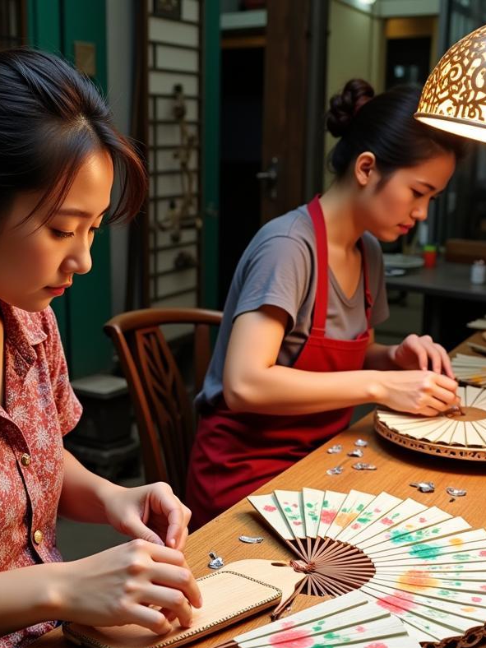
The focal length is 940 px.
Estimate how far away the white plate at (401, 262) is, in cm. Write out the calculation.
Edge pixels: (383, 259), (423, 263)
True size ≈ 17.2 cm
Size in pixels = √((423 − 383)² + (263 − 259)²) = 40 px
Distance = focal length × true size ÷ size in pixels = 940 × 17.2 ÷ 40 = 404.2 cm
